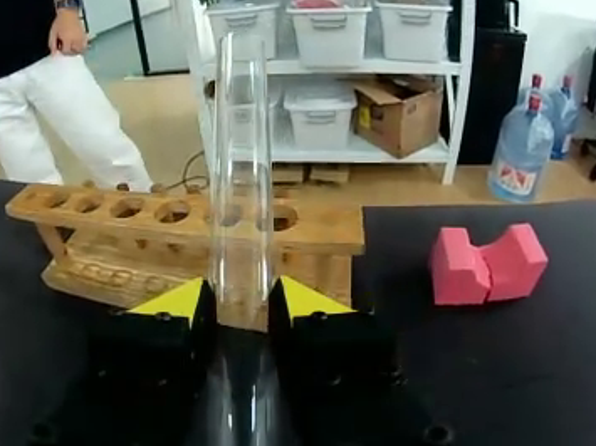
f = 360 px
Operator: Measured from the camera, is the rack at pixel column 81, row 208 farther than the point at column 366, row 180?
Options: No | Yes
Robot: No
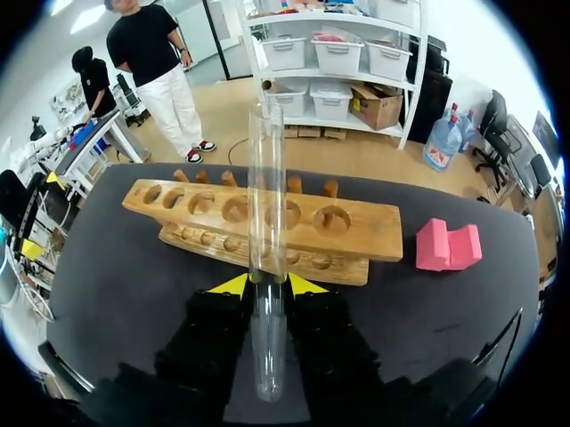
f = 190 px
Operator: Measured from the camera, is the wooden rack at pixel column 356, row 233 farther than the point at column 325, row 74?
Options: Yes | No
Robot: No
